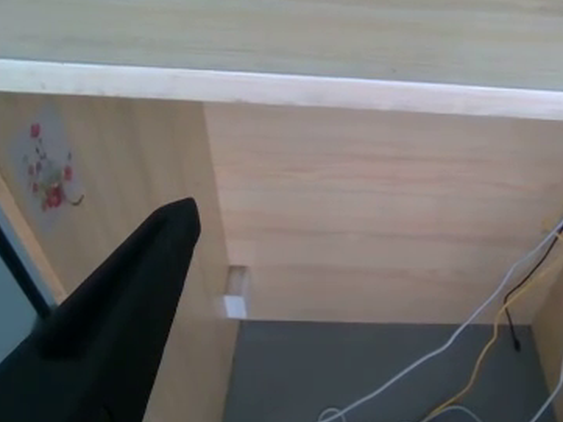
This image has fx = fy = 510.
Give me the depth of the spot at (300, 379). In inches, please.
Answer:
47.3 in.
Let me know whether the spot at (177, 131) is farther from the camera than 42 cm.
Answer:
Yep.
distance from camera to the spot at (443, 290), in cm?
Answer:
118.2 cm.
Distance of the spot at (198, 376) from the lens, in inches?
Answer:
37.4 in.
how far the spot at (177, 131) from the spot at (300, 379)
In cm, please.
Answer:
68.8 cm.
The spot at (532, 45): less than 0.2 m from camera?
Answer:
Nope.
